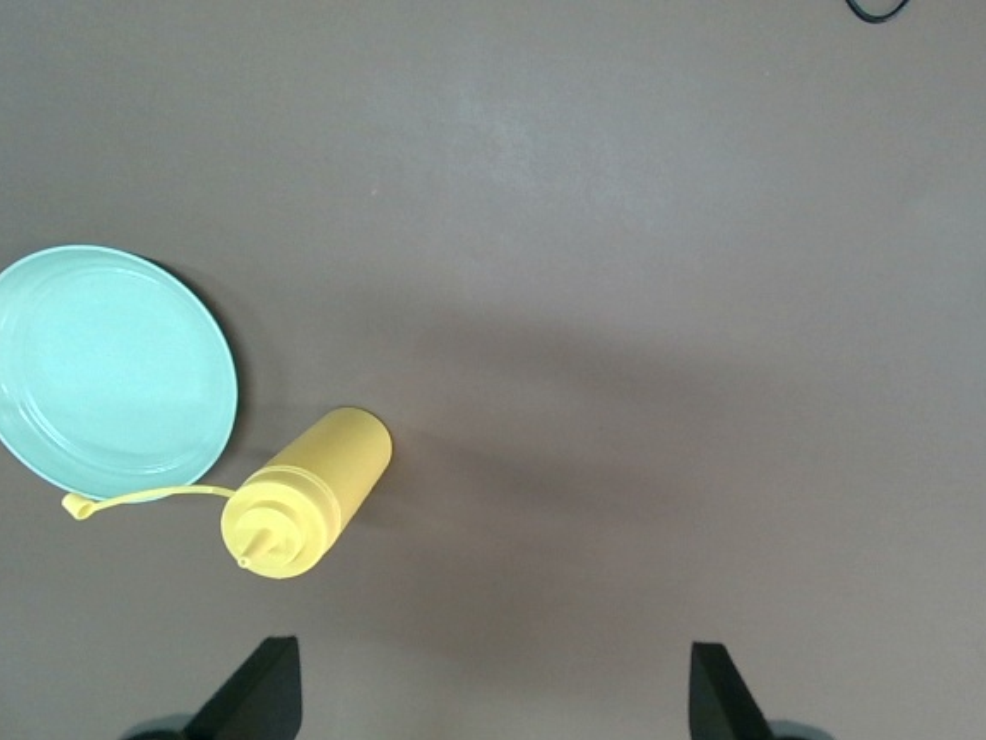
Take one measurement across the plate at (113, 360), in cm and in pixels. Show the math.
Physical size ~ 19.3 cm
Edges: (115, 250), (115, 494)
Size in pixels = 494 - 250 = 244 px
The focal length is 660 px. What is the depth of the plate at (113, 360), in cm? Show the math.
Depth = focal length * physical size / size in pixels = 660 * 19.3 / 244 = 52.2 cm
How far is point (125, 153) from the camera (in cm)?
47.7
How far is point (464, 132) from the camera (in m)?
0.473
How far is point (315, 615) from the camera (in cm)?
57.8
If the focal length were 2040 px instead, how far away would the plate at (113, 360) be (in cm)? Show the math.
Depth = focal length * physical size / size in pixels = 2040 * 19.3 / 244 = 161.4 cm
